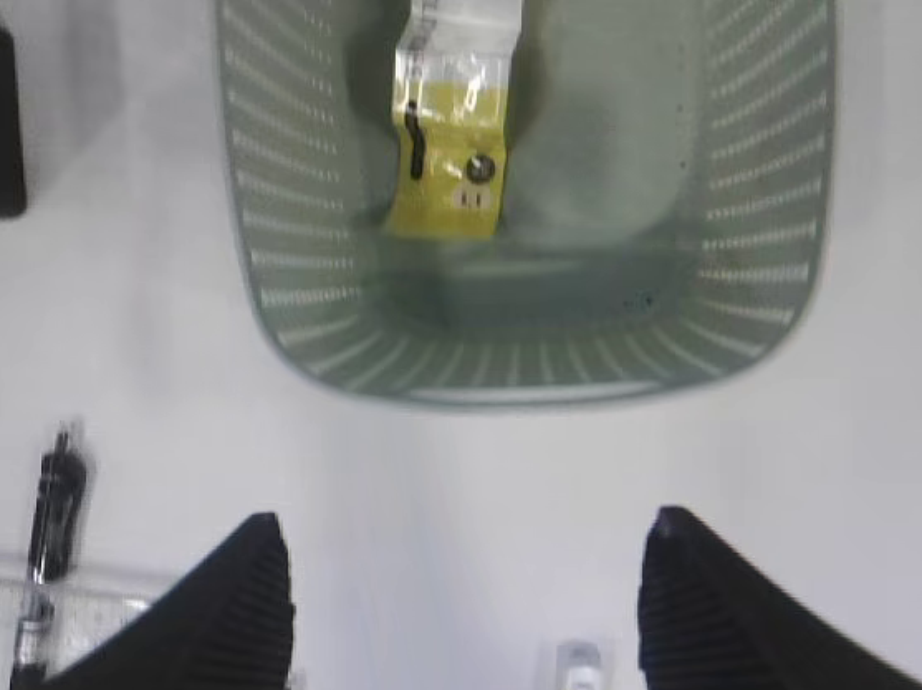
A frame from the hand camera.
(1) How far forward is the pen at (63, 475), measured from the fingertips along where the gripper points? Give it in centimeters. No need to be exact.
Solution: 17 centimeters
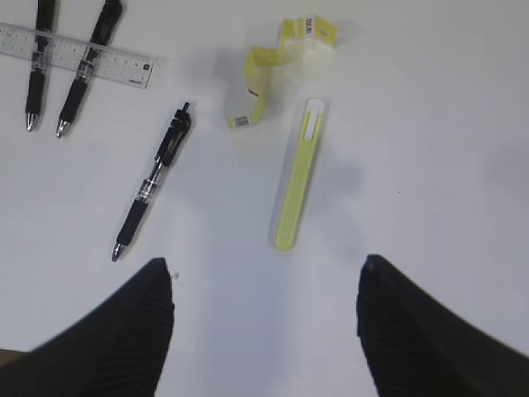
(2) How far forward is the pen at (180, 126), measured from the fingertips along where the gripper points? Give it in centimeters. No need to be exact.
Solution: 24 centimeters
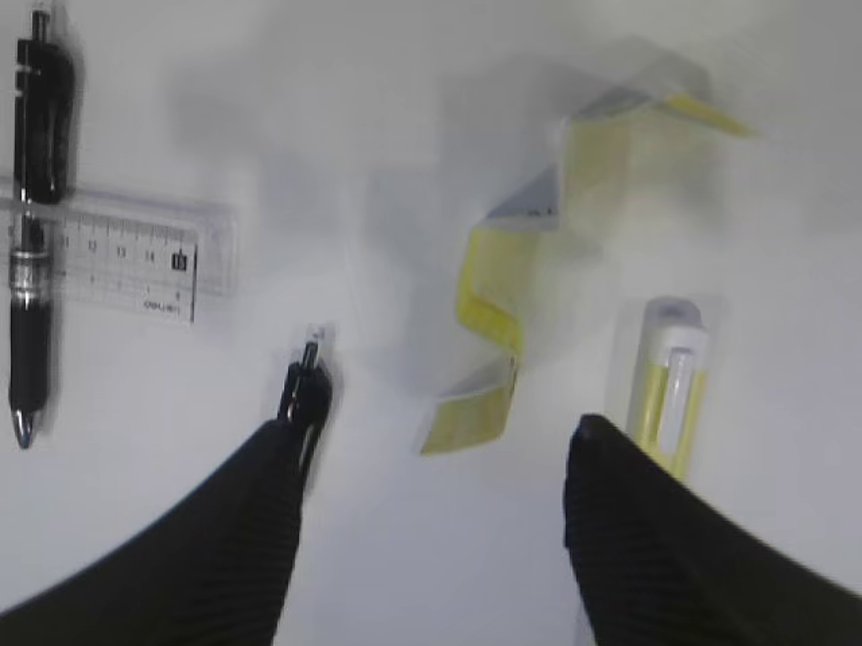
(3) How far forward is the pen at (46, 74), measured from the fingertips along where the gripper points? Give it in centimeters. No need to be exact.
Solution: 12 centimeters
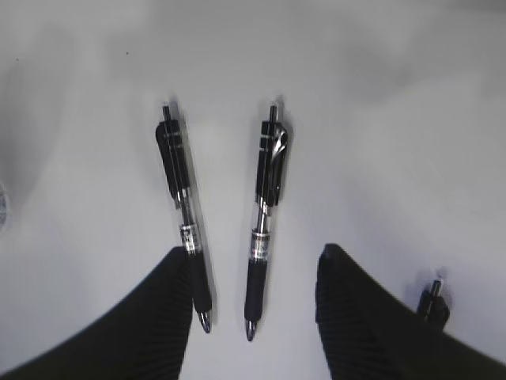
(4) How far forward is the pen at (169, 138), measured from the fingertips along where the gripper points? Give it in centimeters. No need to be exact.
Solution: 13 centimeters
